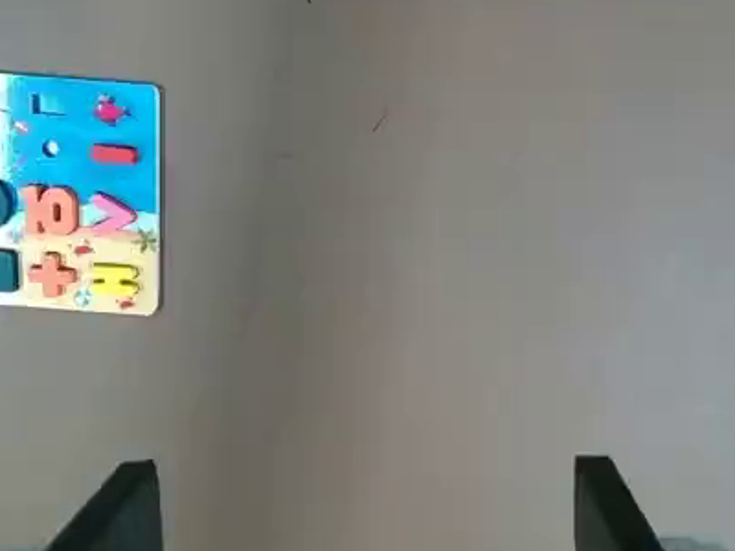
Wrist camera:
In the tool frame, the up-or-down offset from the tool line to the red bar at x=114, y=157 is 5.2 centimetres up.
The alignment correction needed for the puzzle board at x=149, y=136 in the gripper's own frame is 18.8 centimetres left and 6.7 centimetres up.
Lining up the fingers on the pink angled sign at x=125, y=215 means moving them 21.1 centimetres left and 0.7 centimetres up.
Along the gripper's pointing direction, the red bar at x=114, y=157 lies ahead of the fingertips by 38.3 centimetres.
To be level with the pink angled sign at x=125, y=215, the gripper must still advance 38.7 centimetres.
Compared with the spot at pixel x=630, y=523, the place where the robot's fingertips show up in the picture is higher.
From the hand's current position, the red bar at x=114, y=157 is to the left.
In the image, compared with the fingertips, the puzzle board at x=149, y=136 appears higher.
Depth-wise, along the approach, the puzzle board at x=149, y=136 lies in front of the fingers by 38.2 centimetres.
